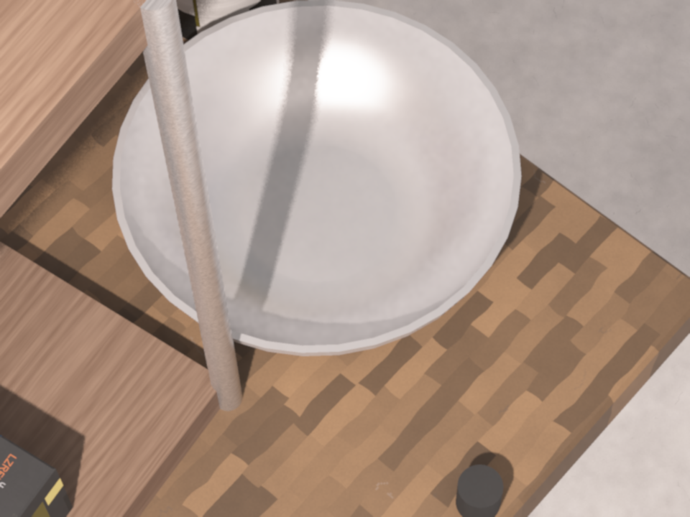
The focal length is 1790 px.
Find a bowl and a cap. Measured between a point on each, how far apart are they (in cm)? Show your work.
Bowl: at (328, 176), depth ≈ 74.8 cm
Cap: at (479, 492), depth ≈ 66.8 cm
Gap in the image plane ≈ 13.4 cm
Depth gap = 74.8 - 66.8 = 8.0 cm
Total distance = √(gap in the image plane² + depth gap²) = √(13.4² + 8.0²) = 15.6 cm
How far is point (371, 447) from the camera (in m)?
0.695
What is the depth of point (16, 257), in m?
0.717
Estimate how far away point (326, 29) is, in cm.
75.1
